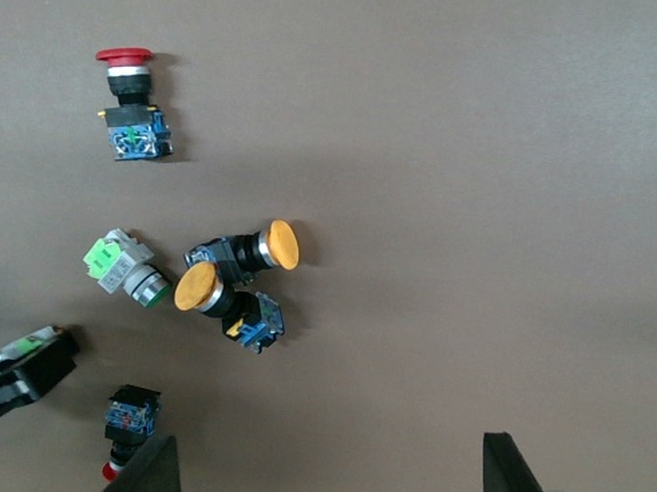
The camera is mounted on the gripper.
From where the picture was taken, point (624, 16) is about 33.3 cm away.
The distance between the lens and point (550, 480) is 41.2 cm.
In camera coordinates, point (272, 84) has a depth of 38.8 cm.
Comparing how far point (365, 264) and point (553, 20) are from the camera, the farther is point (365, 264).
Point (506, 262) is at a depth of 38.2 cm.
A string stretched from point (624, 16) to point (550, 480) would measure 35.8 cm.
